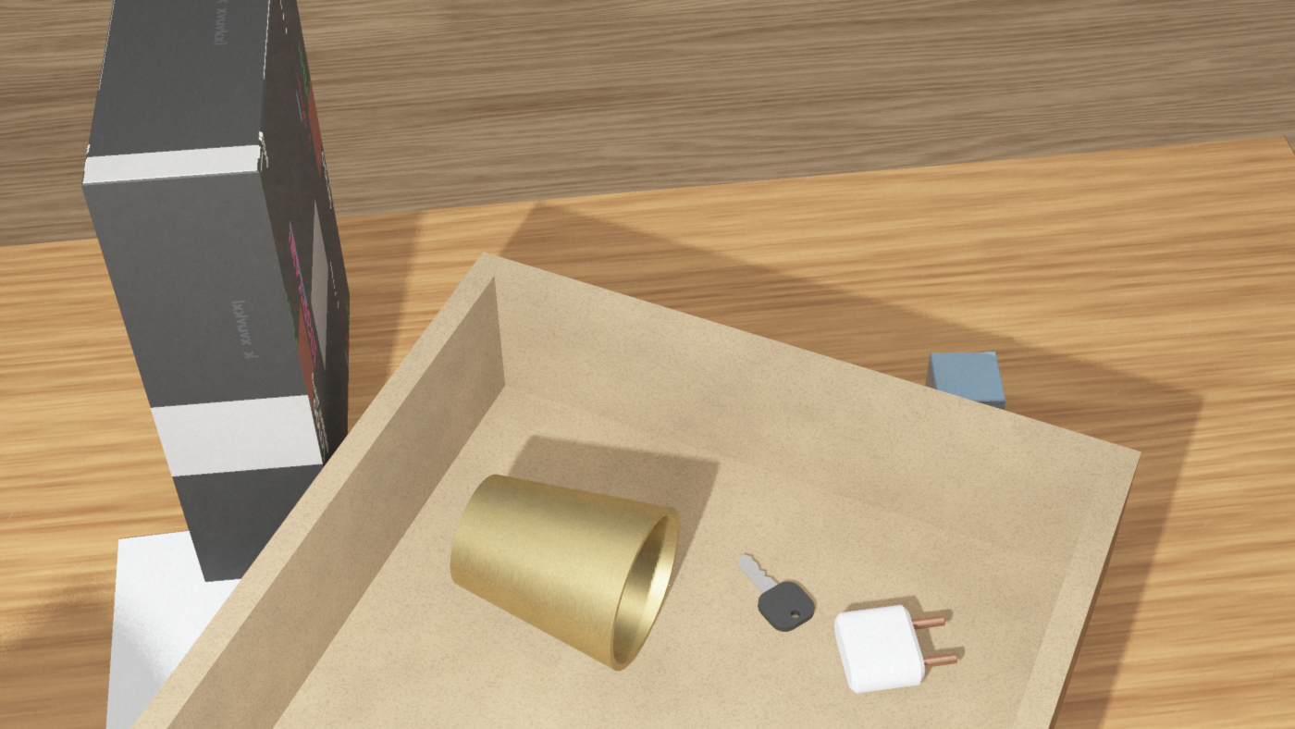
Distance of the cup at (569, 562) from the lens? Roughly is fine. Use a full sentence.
The cup at (569, 562) is at a depth of 71 cm.
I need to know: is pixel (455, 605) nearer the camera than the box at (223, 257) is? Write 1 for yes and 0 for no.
0
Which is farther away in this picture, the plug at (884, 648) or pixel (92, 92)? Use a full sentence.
Between the plug at (884, 648) and pixel (92, 92), the object deeper in the scene is pixel (92, 92).
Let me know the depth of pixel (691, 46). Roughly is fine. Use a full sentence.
Measured from the camera, pixel (691, 46) is 246 cm away.
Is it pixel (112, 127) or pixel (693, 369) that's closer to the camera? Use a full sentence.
Between pixel (112, 127) and pixel (693, 369), the one closer to the camera is pixel (112, 127).
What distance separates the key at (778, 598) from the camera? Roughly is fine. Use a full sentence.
Measured from the camera, the key at (778, 598) is 77 cm away.
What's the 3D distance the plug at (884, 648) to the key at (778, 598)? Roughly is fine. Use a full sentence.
In the real scene, the plug at (884, 648) and the key at (778, 598) are separated by 6 cm, point to point.
